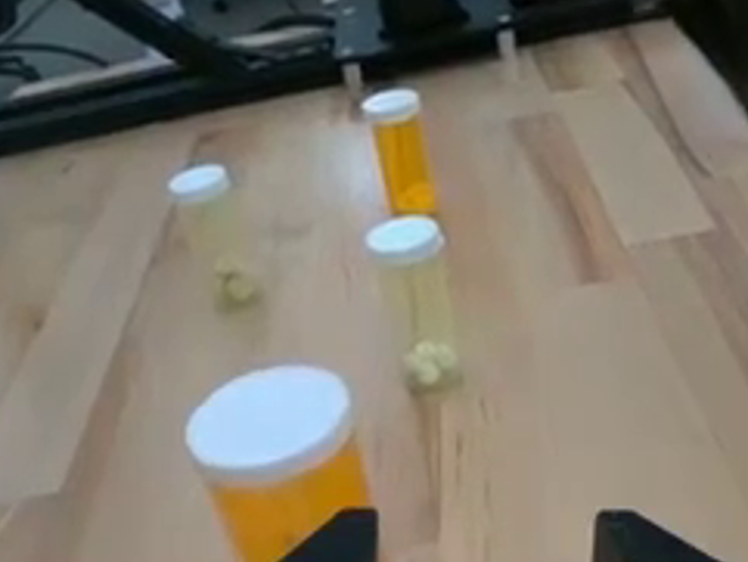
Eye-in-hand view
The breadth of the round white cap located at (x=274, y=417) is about 0.043 meters.
